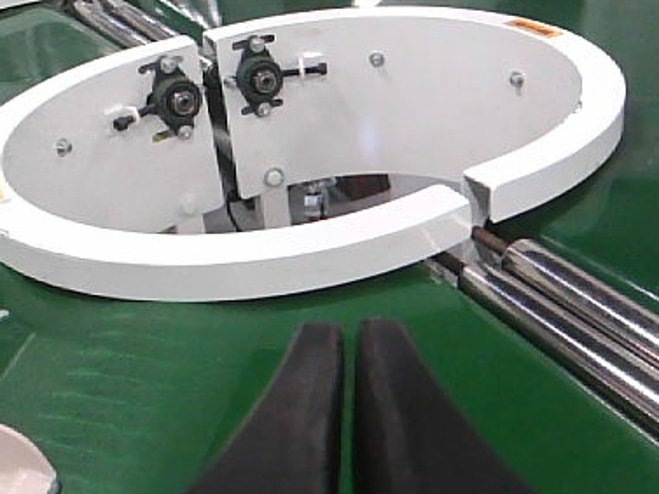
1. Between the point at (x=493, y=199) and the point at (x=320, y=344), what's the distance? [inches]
21.8 inches
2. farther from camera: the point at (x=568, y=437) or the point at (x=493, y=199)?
the point at (x=493, y=199)
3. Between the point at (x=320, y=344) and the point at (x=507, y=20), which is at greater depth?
the point at (x=507, y=20)
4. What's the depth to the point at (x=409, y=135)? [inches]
44.1 inches
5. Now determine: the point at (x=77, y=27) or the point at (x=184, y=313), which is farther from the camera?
the point at (x=77, y=27)
